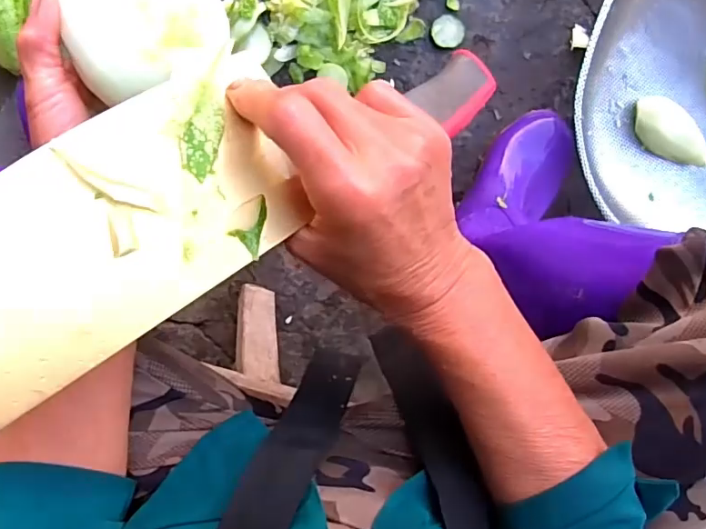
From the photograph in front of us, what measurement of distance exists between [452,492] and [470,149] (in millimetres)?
373

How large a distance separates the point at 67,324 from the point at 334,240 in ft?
0.356

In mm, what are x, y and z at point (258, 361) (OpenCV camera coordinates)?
(-80, 83, 470)

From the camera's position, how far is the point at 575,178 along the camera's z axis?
1.896 ft

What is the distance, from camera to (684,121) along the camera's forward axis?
0.531m

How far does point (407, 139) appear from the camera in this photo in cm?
22.3

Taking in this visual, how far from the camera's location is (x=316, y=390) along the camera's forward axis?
31.8cm

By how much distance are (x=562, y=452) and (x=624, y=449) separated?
0.041 meters

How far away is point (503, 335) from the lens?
0.257 meters

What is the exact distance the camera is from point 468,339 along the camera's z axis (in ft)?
0.824

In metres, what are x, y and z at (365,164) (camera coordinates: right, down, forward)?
(0.005, -0.038, 0.211)

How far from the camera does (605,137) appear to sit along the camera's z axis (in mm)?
554

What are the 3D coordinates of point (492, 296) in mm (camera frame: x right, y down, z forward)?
(67, 14, 260)

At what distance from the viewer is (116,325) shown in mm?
190

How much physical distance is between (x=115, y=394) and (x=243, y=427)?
0.233 ft

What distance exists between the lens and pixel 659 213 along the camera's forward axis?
22.95 inches

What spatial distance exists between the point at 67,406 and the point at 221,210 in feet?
0.404
